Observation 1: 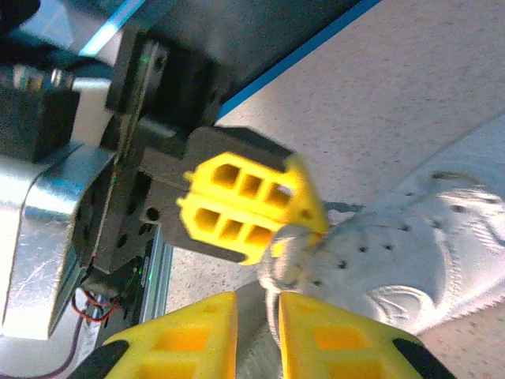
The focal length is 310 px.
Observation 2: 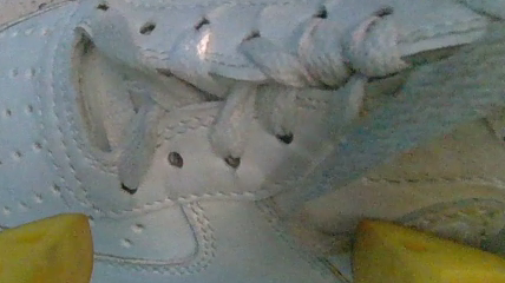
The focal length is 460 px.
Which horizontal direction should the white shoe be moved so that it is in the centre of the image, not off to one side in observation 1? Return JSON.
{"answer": "left"}
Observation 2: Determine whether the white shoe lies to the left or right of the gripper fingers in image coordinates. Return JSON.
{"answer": "left"}
